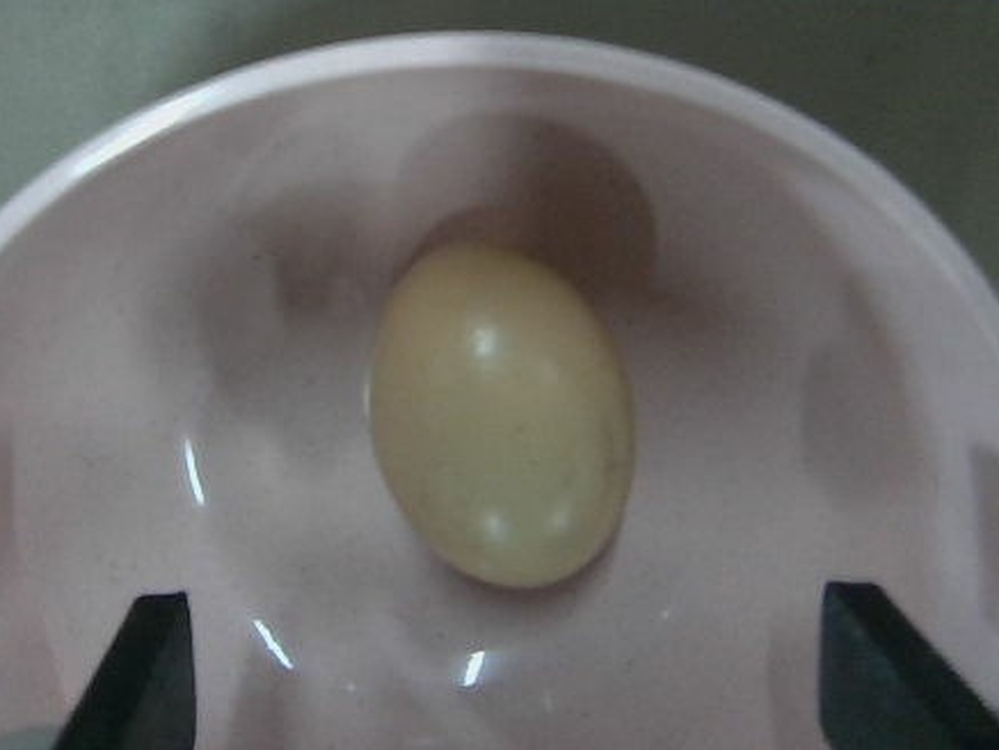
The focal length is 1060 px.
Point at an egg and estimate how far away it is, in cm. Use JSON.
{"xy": [501, 415], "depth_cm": 16.0}
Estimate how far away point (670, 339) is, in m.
0.184
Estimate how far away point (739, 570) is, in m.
0.184
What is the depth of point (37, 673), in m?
0.165
